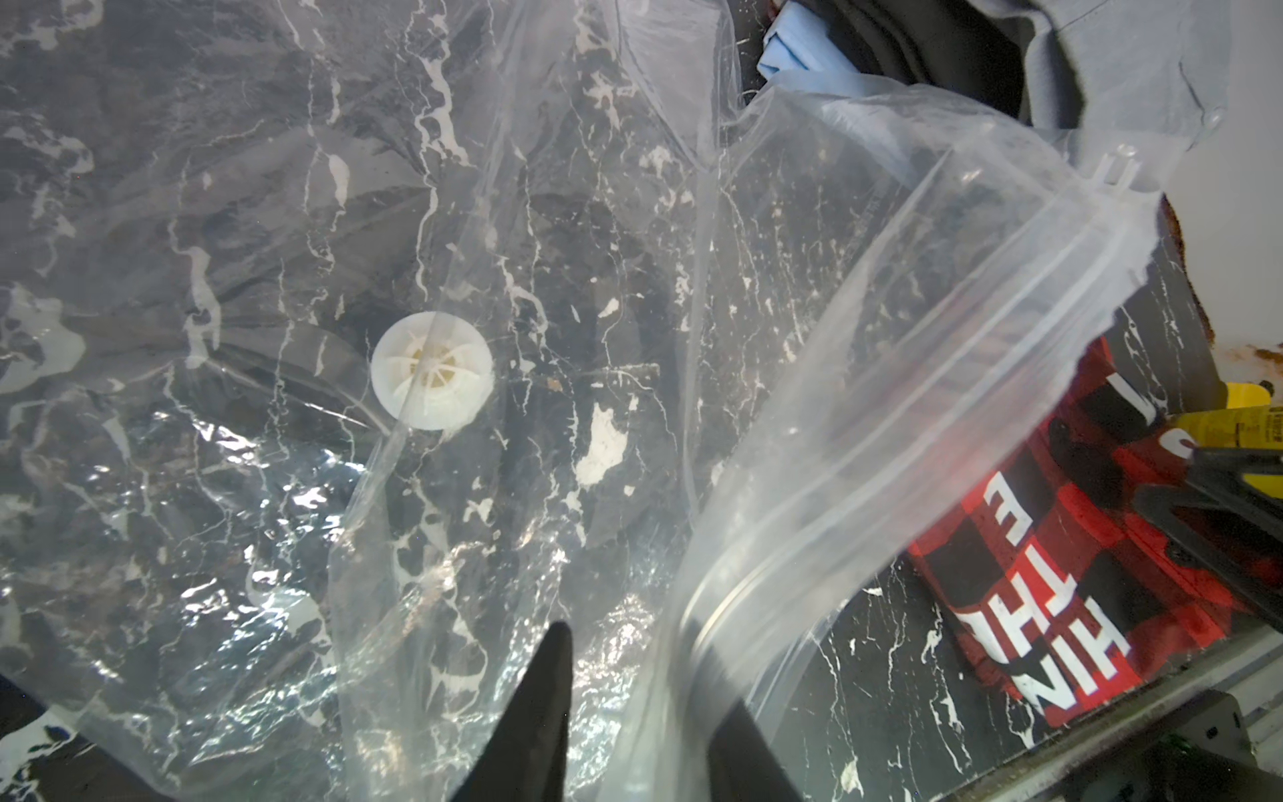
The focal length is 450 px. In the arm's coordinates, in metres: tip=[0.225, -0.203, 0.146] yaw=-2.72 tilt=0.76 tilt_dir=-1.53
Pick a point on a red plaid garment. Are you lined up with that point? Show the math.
Red plaid garment: at (1062, 586)
Where the gripper would land if lowered vertically: (538, 567)
Error right in the image ~ 0.287 m
Error up in the image ~ -0.015 m
Image right, in the arm's axes = (cos(yaw), sin(yaw)) = (cos(-2.72), sin(-2.72)) = (-0.912, -0.409)
Image up, in the arm's axes = (-sin(yaw), cos(yaw)) = (0.409, -0.912)
Move = error right * image right + error up * image up = 0.287 * (-0.912, -0.409) + (-0.015) * (0.409, -0.912) = (-0.268, -0.104) m
New position = tip + move = (0.225, -0.203) + (-0.268, -0.104) = (-0.043, -0.307) m
Distance to move = sqrt((-0.268)**2 + (-0.104)**2) = 0.287 m
Lined up (within 0.02 m)? 0.287 >= 0.02, so no
